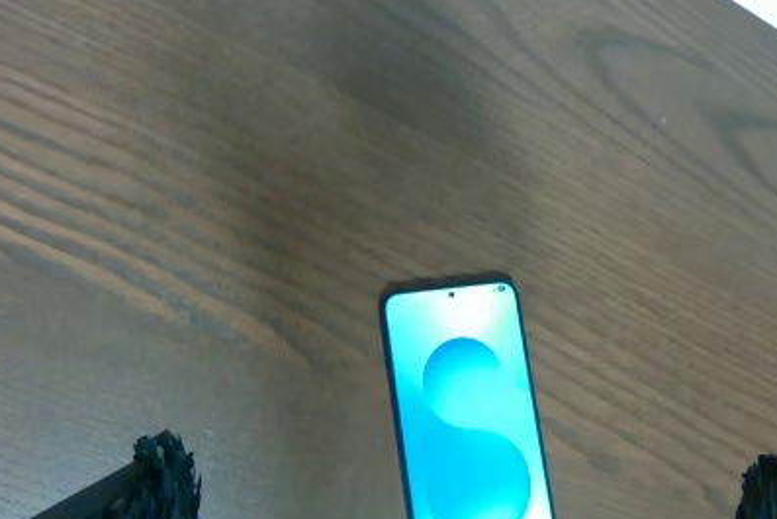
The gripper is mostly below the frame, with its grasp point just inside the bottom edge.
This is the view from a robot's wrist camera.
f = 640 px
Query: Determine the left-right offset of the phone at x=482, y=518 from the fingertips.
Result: right by 0.8cm
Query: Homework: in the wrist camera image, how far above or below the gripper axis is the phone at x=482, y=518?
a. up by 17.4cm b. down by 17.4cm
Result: b
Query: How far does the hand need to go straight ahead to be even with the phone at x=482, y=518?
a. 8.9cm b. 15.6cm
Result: b
